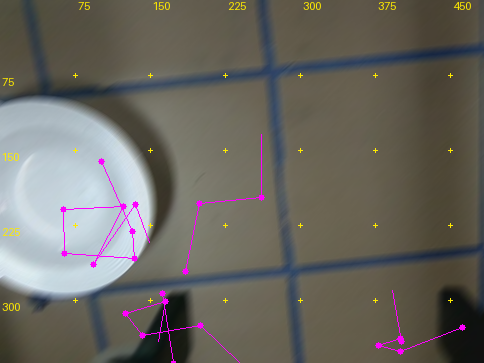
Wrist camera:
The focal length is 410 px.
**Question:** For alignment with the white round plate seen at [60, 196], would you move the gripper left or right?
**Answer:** Left.

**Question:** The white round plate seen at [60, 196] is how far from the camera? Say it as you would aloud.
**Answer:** Four hundred fifty-nine millimetres.

